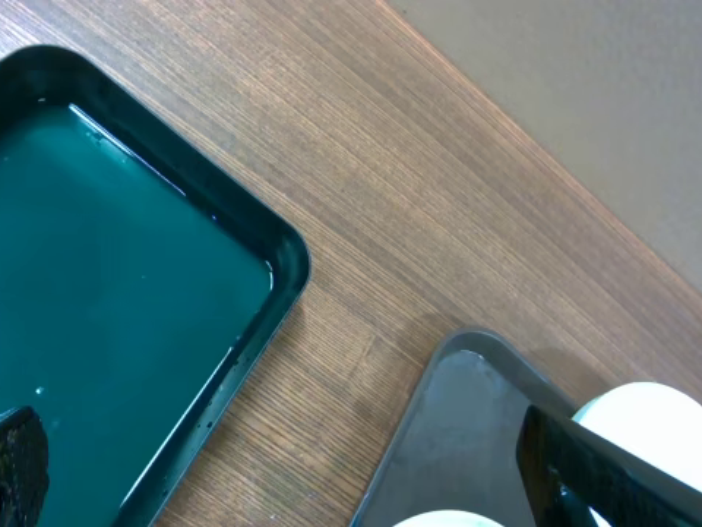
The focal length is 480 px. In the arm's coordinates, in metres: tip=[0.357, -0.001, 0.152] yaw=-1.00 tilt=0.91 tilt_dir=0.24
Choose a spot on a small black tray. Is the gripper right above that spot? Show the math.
Small black tray: pixel (446, 469)
Going straight down, the gripper lands at: (155, 445)
Offset right in the image ~ 0.177 m
Offset up in the image ~ -0.011 m
Image right, in the arm's axes = (cos(yaw), sin(yaw)) = (cos(-1.00), sin(-1.00)) = (0.540, -0.841)
Image up, in the arm's axes = (-sin(yaw), cos(yaw)) = (0.841, 0.540)
Move = offset right * image right + offset up * image up = 0.177 * (0.540, -0.841) + (-0.011) * (0.841, 0.540) = (0.086, -0.155) m
New position = tip + move = (0.357, -0.001) + (0.086, -0.155) = (0.443, -0.156) m
Length of the move = sqrt(0.086**2 + (-0.155)**2) = 0.177 m
Lined up (within 0.02 m)? 0.177 >= 0.02, so no
